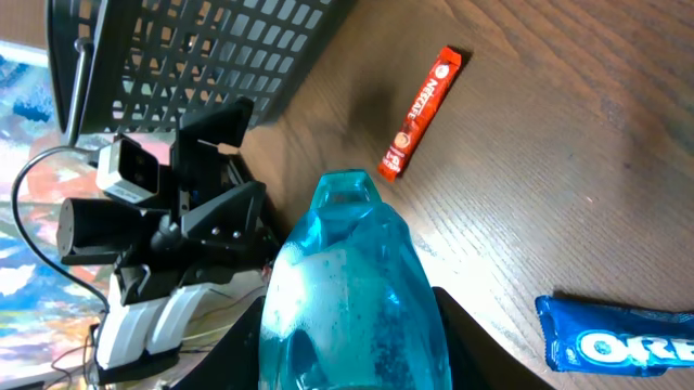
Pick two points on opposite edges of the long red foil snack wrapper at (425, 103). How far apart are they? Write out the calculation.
Actual size ≈ 15.5 cm
Edges: (385, 178), (455, 51)
Size in pixels = √((455 − 385)² + (178 − 51)²) = 145 px
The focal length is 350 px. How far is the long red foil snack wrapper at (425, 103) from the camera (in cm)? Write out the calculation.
Distance from the camera = focal length × actual size ÷ size in pixels = 350 × 15.5 ÷ 145 = 37.4 cm
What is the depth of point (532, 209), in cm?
31.3
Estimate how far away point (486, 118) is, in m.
0.34
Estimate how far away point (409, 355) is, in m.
0.07
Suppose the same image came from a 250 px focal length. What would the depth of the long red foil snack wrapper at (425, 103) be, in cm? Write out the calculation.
Distance from the camera = focal length × actual size ÷ size in pixels = 250 × 15.5 ÷ 145 = 26.7 cm
